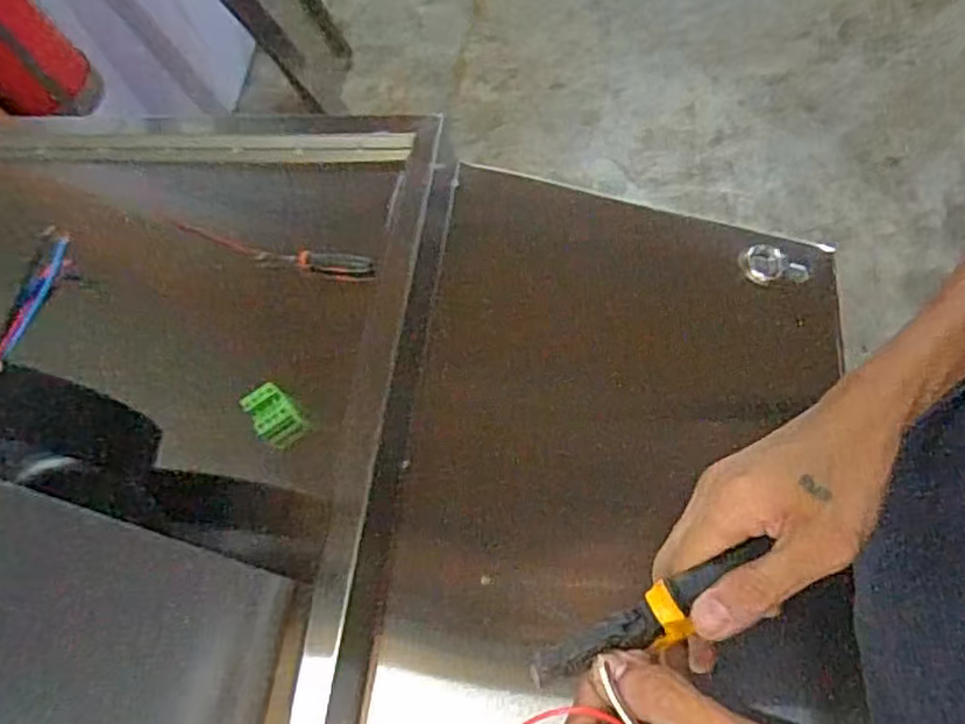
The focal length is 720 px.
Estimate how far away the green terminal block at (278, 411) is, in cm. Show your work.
Endpoints: (255, 387), (292, 443)
Real span ~ 4.1 cm
Span in pixels = sqrt((292 - 255)**2 + (443 - 387)**2) = 67 px
Distance = focal length * real span / span in pixels = 720 * 4.1 / 67 = 44.1 cm
